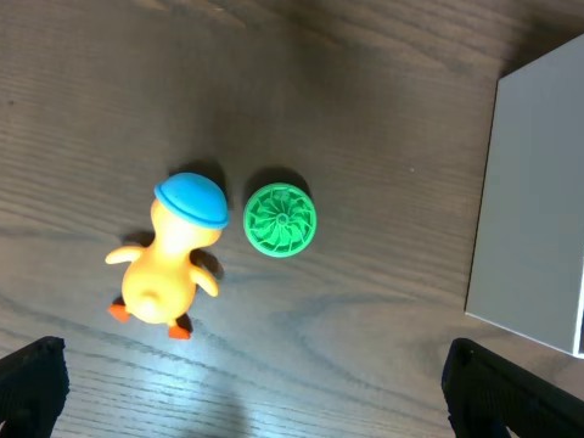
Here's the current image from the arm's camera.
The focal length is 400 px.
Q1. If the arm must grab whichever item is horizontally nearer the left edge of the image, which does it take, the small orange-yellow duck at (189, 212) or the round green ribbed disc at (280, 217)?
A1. the small orange-yellow duck

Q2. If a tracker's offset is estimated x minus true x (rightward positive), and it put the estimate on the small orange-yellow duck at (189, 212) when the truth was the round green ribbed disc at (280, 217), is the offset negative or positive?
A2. negative

